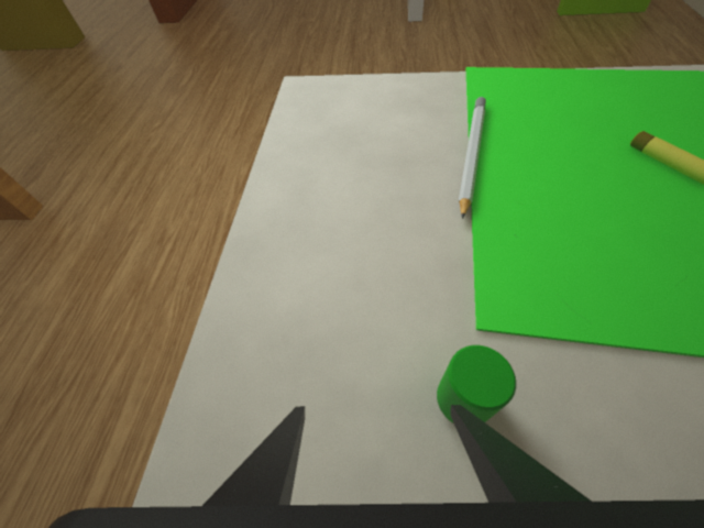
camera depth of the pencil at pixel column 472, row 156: 26.8 cm
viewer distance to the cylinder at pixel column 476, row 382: 14.5 cm
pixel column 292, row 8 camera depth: 210.6 cm
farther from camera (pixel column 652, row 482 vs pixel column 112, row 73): Pixel column 112, row 73
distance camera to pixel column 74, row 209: 120.1 cm
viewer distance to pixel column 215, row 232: 109.8 cm
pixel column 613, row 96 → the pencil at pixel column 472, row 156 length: 16.8 cm
